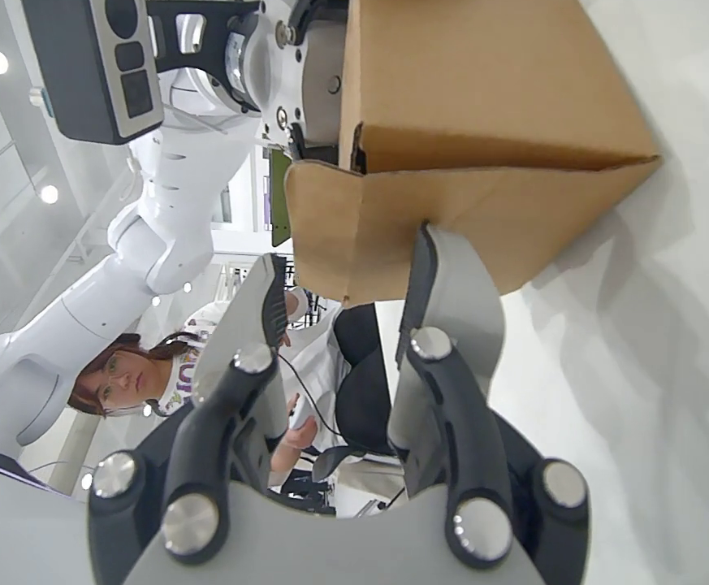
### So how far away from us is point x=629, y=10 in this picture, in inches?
4.0 inches.

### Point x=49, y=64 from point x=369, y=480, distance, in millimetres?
1075 millimetres.

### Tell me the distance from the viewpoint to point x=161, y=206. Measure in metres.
0.422 metres.

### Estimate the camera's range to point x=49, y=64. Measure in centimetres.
13.4 centimetres.

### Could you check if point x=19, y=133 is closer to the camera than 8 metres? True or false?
True.

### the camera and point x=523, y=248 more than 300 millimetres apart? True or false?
False.

